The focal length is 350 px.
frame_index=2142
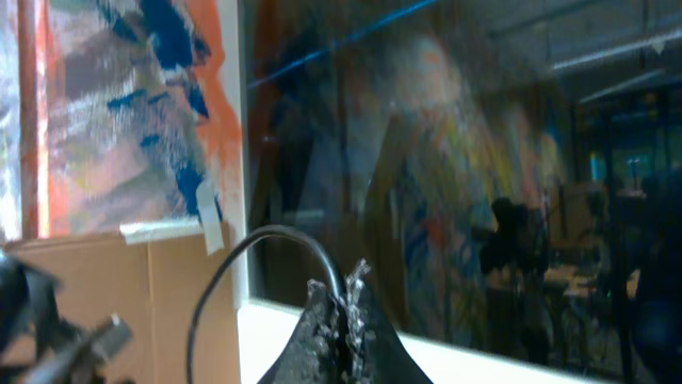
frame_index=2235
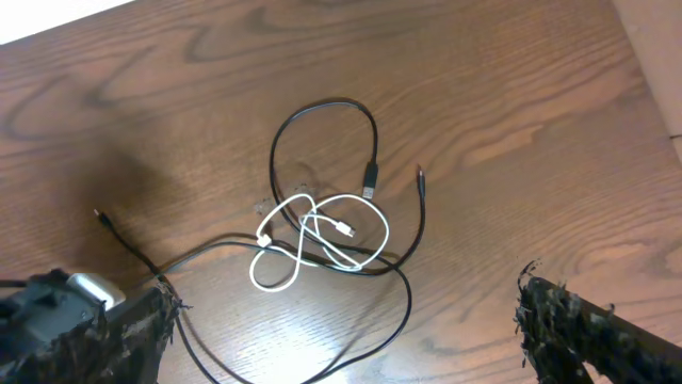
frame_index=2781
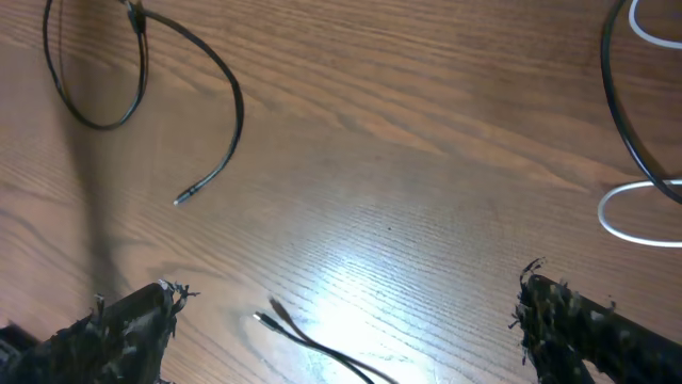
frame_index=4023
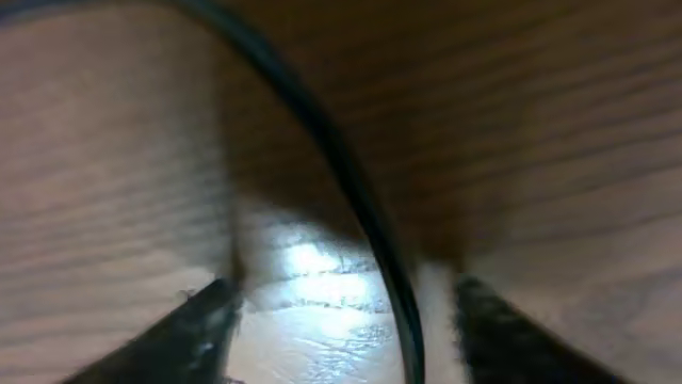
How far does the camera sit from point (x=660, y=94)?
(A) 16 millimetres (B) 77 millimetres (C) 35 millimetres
(B) 77 millimetres
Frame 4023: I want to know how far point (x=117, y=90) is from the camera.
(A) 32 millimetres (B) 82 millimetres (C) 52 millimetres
(B) 82 millimetres
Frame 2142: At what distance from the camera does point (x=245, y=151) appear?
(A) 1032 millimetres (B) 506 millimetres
(A) 1032 millimetres
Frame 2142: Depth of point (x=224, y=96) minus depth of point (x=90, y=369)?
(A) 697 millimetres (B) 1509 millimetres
(A) 697 millimetres
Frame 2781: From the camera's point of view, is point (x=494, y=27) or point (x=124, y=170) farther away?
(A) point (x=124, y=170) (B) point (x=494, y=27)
(A) point (x=124, y=170)
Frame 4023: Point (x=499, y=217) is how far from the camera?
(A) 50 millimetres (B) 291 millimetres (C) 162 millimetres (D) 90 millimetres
(D) 90 millimetres
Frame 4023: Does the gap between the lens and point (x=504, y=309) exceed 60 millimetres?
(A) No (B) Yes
(B) Yes
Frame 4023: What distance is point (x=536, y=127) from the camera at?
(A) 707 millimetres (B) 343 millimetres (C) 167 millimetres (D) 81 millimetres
(D) 81 millimetres
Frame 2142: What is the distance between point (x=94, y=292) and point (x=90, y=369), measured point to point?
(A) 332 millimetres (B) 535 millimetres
(B) 535 millimetres
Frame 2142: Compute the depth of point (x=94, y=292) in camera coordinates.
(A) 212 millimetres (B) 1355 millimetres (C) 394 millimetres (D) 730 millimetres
(D) 730 millimetres
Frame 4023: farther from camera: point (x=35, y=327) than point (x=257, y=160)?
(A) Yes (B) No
(A) Yes
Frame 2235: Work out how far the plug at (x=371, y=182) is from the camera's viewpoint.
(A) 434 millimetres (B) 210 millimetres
(A) 434 millimetres
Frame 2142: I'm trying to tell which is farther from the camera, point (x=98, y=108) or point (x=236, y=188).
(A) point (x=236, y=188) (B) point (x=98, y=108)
(A) point (x=236, y=188)
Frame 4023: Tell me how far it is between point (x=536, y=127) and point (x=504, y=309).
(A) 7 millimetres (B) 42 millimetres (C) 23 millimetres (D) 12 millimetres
(B) 42 millimetres
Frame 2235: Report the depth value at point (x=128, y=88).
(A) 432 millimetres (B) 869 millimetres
(A) 432 millimetres
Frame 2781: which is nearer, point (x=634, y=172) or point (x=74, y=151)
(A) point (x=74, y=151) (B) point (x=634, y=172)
(B) point (x=634, y=172)
